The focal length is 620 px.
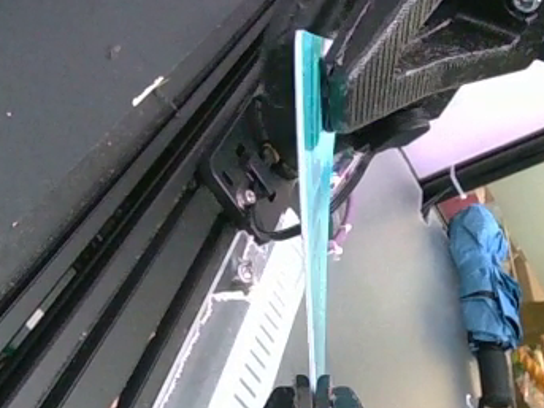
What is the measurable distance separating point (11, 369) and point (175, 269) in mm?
110

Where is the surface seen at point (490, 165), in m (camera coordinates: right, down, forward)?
(0.279, -0.048, 0.778)

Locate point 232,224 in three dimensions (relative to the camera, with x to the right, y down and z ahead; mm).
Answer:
(-25, 13, 399)

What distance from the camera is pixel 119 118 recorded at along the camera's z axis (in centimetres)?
35.0

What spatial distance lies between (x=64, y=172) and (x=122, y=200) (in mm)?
39

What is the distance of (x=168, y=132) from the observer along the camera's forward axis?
388 mm

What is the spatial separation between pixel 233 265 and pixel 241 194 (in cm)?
5.0

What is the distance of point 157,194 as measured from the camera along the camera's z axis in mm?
351

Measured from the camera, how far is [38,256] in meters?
0.275

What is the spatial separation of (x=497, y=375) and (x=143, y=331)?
0.526m

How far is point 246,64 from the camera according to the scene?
518 mm

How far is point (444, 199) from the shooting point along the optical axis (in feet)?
2.664

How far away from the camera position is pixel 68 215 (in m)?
0.297

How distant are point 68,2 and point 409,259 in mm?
447

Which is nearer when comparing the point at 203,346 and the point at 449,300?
the point at 203,346

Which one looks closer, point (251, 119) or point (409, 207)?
point (251, 119)

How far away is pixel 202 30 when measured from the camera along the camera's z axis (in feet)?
1.536

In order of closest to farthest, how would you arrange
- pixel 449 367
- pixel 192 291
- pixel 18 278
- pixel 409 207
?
pixel 18 278
pixel 192 291
pixel 449 367
pixel 409 207

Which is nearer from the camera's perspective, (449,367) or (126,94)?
(126,94)

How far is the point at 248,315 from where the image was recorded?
0.372m

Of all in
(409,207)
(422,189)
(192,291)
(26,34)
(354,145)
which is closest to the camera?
(26,34)

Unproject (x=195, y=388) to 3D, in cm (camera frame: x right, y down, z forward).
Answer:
(-3.8, 9.2, 31.5)
